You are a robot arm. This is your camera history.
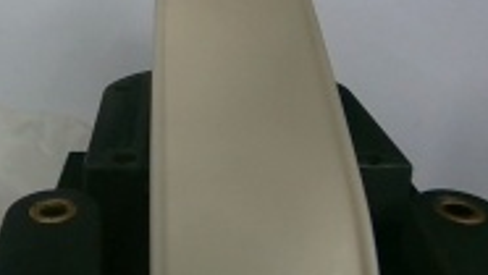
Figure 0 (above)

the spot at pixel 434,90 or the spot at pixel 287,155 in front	The spot at pixel 287,155
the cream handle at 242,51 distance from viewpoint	8.7 cm
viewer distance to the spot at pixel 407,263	7.7 cm
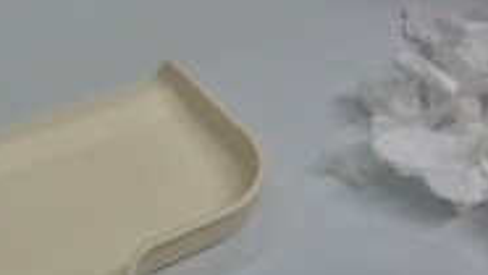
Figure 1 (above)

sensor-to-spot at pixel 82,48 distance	30.2 cm
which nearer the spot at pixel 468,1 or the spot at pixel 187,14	The spot at pixel 187,14
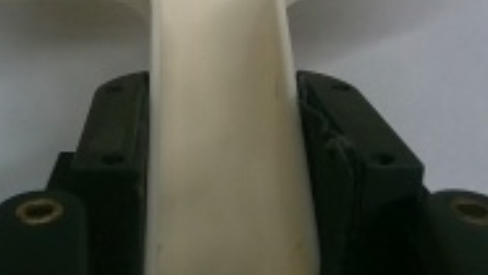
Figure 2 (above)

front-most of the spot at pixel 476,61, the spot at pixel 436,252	The spot at pixel 436,252
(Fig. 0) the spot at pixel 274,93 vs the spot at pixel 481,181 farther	The spot at pixel 481,181
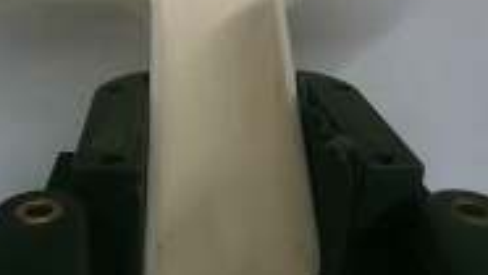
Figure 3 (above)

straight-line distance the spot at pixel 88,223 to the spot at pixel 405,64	16.7 cm
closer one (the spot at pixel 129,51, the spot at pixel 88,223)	The spot at pixel 88,223
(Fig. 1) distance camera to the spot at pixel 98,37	31.1 cm
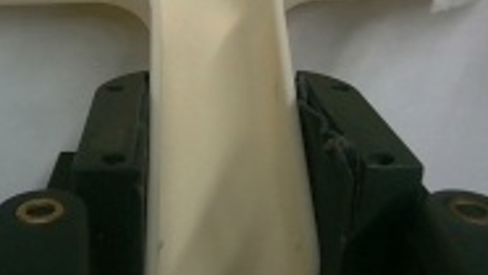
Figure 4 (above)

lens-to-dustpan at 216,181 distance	9.8 cm
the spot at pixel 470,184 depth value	13.5 cm
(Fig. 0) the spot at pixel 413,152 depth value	26.1 cm
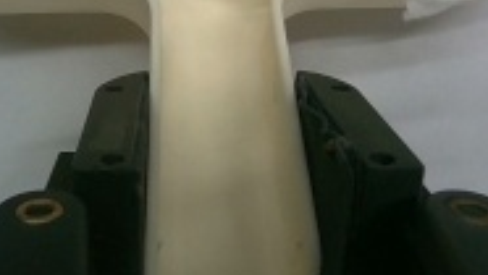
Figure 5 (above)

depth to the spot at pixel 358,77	14.9 cm
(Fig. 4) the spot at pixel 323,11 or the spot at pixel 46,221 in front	The spot at pixel 46,221
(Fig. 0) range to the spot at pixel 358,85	28.4 cm
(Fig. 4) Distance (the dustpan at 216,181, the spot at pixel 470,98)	7.6 cm
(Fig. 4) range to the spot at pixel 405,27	14.8 cm
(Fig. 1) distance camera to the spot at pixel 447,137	24.9 cm
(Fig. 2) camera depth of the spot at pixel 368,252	8.0 cm
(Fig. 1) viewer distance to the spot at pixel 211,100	25.4 cm
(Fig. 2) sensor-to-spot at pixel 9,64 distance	18.1 cm
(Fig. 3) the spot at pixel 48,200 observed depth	7.1 cm
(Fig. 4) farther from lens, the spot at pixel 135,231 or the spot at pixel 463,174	The spot at pixel 463,174
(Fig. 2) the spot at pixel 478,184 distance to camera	18.3 cm
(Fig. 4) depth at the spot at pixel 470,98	14.3 cm
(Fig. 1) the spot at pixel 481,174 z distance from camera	23.8 cm
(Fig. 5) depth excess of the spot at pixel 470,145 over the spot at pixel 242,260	5.2 cm
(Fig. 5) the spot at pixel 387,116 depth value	14.5 cm
